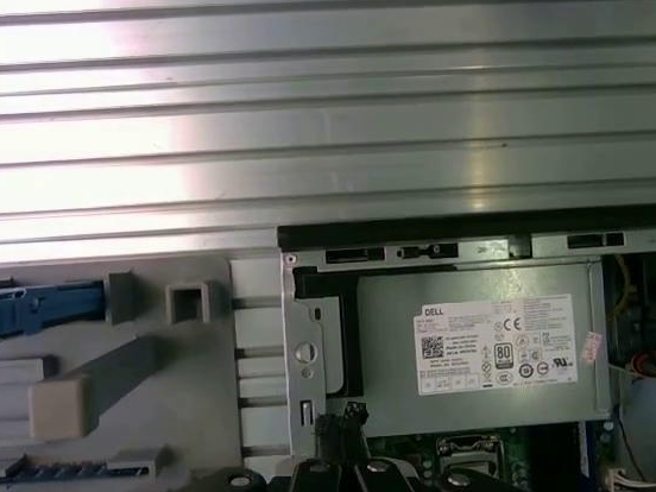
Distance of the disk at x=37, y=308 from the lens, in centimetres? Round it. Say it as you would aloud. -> Twenty-four centimetres.
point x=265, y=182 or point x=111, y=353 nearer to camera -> Point x=111, y=353.
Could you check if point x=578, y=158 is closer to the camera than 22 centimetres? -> No.
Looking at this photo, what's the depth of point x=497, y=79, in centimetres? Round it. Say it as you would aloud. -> Thirty-nine centimetres.
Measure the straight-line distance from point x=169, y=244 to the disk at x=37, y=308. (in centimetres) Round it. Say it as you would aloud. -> Fourteen centimetres.
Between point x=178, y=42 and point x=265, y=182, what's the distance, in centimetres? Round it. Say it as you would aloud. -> Thirteen centimetres.
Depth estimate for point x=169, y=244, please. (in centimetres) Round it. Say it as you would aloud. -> Thirty-seven centimetres.
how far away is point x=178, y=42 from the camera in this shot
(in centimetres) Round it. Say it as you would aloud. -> Thirty-seven centimetres.
